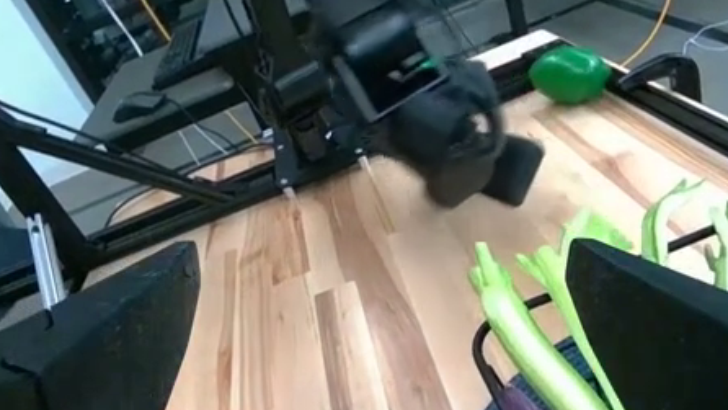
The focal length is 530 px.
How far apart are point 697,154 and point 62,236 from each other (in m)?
0.737

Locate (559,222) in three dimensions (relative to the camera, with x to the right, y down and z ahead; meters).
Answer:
(0.179, 0.016, 0.495)

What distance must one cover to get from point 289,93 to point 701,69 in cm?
209.2

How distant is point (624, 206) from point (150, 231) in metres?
0.579

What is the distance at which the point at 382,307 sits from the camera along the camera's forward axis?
1.590 feet

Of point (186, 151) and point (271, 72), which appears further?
point (186, 151)

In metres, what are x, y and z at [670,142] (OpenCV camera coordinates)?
(0.302, -0.062, 0.530)

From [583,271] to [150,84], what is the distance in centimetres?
120.0

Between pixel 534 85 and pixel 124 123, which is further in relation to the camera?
pixel 124 123

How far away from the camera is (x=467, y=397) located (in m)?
0.389

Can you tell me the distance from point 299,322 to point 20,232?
5.106ft

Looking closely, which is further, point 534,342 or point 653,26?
point 653,26

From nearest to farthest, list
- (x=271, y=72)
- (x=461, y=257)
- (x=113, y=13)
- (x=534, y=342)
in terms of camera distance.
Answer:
(x=534, y=342) → (x=461, y=257) → (x=271, y=72) → (x=113, y=13)

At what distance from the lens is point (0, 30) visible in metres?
2.853

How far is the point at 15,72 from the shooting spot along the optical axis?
2.924 m

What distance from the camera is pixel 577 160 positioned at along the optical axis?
55.5 cm

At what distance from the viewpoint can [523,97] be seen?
694mm

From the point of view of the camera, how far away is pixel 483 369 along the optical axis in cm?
25.5

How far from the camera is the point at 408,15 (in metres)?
0.390

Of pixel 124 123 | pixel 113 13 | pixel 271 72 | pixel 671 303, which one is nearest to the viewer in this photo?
pixel 671 303

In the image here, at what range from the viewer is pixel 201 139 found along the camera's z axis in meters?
1.033

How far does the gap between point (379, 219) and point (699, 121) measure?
333 mm

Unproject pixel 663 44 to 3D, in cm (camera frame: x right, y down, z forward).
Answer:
(133.2, -71.4, 235.4)
